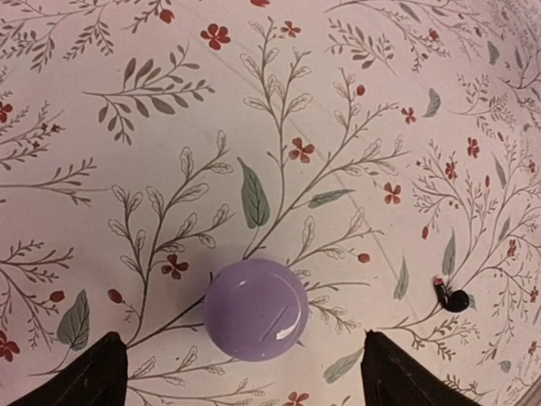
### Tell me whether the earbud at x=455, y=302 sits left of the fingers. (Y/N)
N

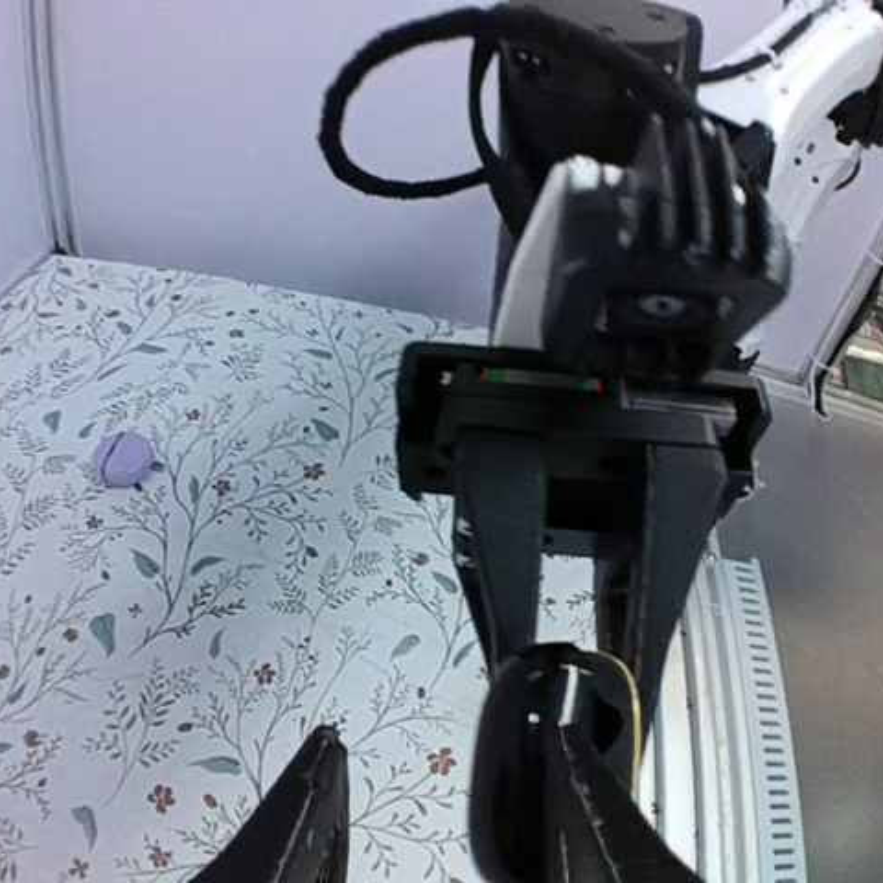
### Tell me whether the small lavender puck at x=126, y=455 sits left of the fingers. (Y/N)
Y

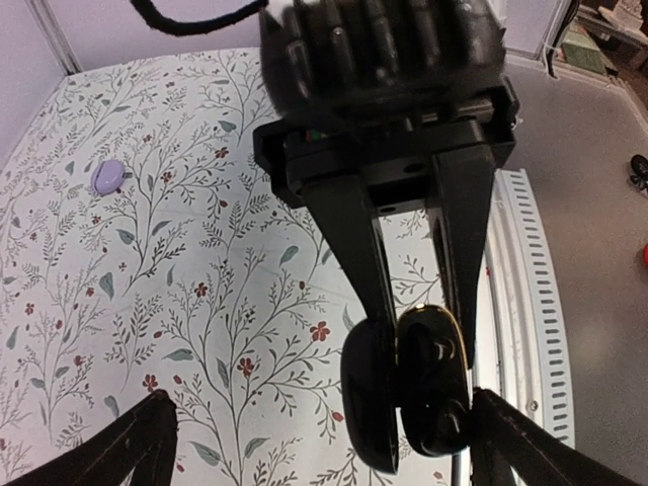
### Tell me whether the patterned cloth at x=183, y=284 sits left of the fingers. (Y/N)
Y

